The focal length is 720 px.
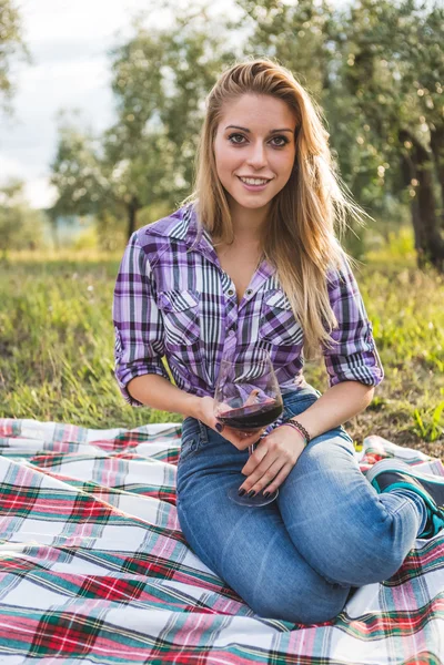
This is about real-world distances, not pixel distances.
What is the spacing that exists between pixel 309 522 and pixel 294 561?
0.14 metres

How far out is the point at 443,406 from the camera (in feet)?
13.5

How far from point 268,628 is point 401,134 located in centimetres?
750

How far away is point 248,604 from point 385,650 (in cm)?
47

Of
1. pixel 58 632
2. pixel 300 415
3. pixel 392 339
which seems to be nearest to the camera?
pixel 58 632

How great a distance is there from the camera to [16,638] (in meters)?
2.16

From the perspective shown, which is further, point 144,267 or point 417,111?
point 417,111

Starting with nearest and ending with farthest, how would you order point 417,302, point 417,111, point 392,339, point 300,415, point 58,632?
1. point 58,632
2. point 300,415
3. point 392,339
4. point 417,302
5. point 417,111

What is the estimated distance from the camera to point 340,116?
28.8 feet

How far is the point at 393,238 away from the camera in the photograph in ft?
56.3

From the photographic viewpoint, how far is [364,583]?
2.34m

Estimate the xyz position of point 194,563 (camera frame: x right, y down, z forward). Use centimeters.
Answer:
(-10, 87, 270)

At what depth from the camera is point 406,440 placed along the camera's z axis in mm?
4059

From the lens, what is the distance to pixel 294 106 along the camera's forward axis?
9.01 ft

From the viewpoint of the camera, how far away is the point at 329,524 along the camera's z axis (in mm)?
2311

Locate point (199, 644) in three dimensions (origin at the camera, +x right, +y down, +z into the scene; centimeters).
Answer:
(-7, 93, 215)

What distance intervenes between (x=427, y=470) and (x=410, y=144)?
5.89 metres

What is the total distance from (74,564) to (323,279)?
142cm

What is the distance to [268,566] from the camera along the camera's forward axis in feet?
7.69

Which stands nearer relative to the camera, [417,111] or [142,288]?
[142,288]

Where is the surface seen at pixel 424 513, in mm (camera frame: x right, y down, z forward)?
(750, 672, 2668)

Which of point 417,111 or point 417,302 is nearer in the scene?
point 417,302

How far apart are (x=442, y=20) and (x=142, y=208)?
25359 mm
